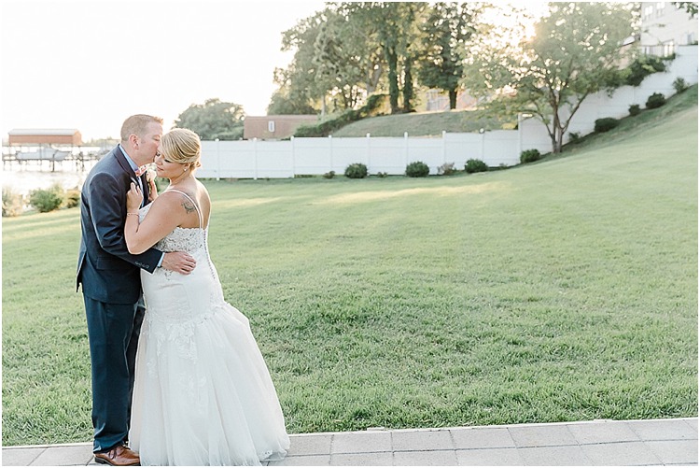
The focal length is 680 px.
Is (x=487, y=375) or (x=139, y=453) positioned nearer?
(x=139, y=453)

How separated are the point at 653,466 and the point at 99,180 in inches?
125

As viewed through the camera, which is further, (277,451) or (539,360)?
(539,360)

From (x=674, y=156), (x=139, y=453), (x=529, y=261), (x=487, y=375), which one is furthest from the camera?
(x=674, y=156)

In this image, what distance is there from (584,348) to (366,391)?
1974 millimetres

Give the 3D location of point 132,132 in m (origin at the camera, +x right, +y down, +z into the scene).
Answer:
(-1.15, -0.54, 3.59)

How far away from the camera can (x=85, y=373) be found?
5.37 m

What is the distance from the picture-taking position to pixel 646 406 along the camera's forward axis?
14.5 ft

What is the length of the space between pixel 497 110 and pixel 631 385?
85.7 ft

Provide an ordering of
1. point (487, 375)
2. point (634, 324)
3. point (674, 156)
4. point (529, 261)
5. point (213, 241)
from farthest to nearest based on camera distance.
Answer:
1. point (674, 156)
2. point (213, 241)
3. point (529, 261)
4. point (634, 324)
5. point (487, 375)

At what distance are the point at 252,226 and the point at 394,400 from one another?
8.22 metres

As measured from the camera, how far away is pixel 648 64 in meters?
31.3

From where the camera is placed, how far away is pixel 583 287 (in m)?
7.44

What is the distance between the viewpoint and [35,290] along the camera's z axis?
8273mm

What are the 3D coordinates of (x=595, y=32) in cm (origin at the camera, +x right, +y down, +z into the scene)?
(1039, -855, 2877)

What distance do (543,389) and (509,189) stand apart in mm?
11780

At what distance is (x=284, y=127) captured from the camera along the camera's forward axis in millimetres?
54312

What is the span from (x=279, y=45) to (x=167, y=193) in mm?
46893

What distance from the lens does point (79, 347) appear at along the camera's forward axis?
5953mm

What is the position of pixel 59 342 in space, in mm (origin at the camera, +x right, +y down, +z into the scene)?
(-2622, 976, 6117)

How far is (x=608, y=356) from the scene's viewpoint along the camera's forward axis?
544cm

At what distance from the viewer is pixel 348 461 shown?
3.65m

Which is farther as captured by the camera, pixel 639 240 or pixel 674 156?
pixel 674 156
